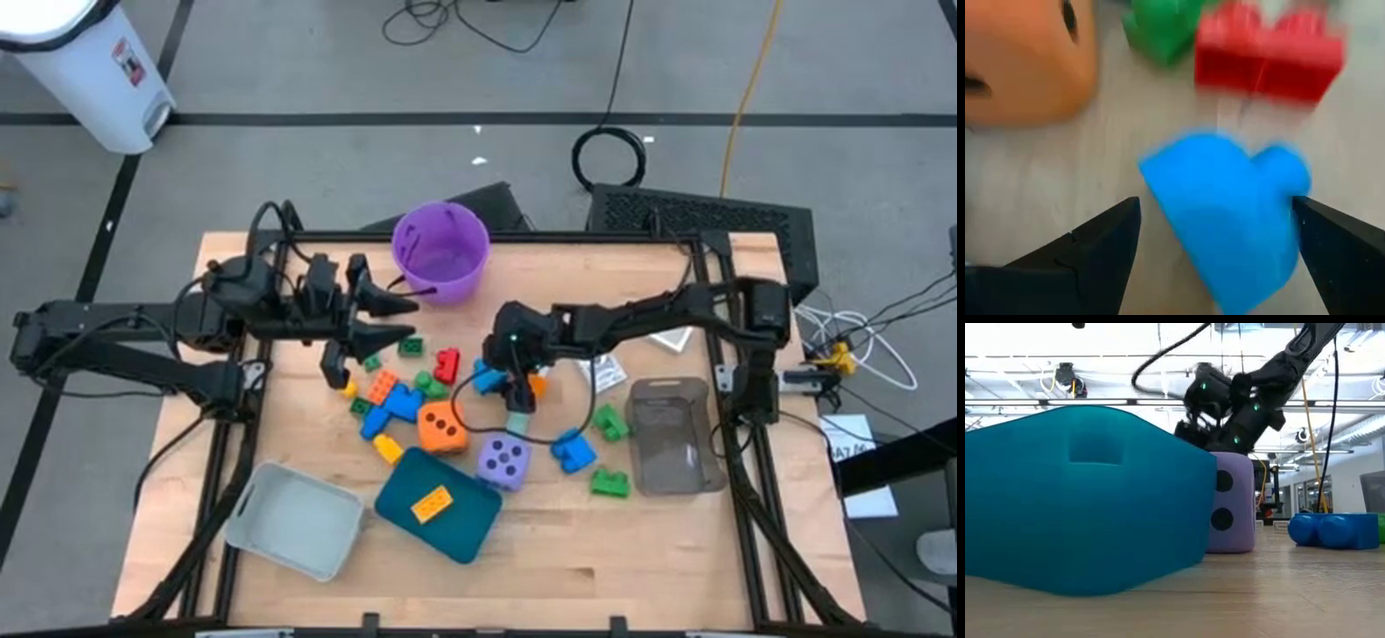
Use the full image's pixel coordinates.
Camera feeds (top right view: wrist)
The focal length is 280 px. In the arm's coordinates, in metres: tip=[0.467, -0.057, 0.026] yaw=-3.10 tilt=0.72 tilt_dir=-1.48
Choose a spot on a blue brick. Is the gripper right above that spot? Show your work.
Blue brick: pixel (1230, 218)
Where the gripper would land: (1215, 207)
Offset right in the picture ≈ 0.005 m
Offset up in the picture ≈ -0.006 m
Picture right, in the arm's axes = (cos(yaw), sin(yaw)) = (cos(-3.10), sin(-3.10)) = (-0.999, -0.042)
Picture up, in the arm's axes = (-sin(yaw), cos(yaw)) = (0.042, -0.999)
Move = offset right × picture right + offset up × picture up = 0.005 × (-0.999, -0.042) + (-0.006) × (0.042, -0.999) = (-0.005, 0.006) m
Target = tip + move = (0.467, -0.057) + (-0.005, 0.006) = (0.462, -0.051) m
Length of the move = √((-0.005)² + 0.006²) = 0.008 m
Lined up (within 0.02 m)? 0.008 < 0.02, so yes
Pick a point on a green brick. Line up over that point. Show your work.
Green brick: pixel (1164, 32)
Where the gripper would land: (1215, 207)
Offset right in the picture ≈ -0.022 m
Offset up in the picture ≈ 0.083 m
Picture right, in the arm's axes = (cos(yaw), sin(yaw)) = (cos(-3.10), sin(-3.10)) = (-0.999, -0.042)
Picture up, in the arm's axes = (-sin(yaw), cos(yaw)) = (0.042, -0.999)
Move = offset right × picture right + offset up × picture up = -0.022 × (-0.999, -0.042) + 0.083 × (0.042, -0.999) = (0.025, -0.082) m
Target = tip + move = (0.467, -0.057) + (0.025, -0.082) = (0.492, -0.139) m
Length of the move = √(0.025² + (-0.082)²) = 0.086 m
Lined up before the move (within 0.02 m)? 0.086 ≥ 0.02, so no
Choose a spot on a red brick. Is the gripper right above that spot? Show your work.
Red brick: pixel (1269, 57)
Where the gripper would land: (1215, 207)
Offset right in the picture ≈ 0.026 m
Offset up in the picture ≈ 0.065 m
Picture right, in the arm's axes = (cos(yaw), sin(yaw)) = (cos(-3.10), sin(-3.10)) = (-0.999, -0.042)
Picture up, in the arm's axes = (-sin(yaw), cos(yaw)) = (0.042, -0.999)
Move = offset right × picture right + offset up × picture up = 0.026 × (-0.999, -0.042) + 0.065 × (0.042, -0.999) = (-0.023, -0.066) m
Target = tip + move = (0.467, -0.057) + (-0.023, -0.066) = (0.444, -0.123) m
Length of the move = √((-0.023)² + (-0.066)²) = 0.070 m
Lined up (within 0.02 m)? 0.070 ≥ 0.02, so no
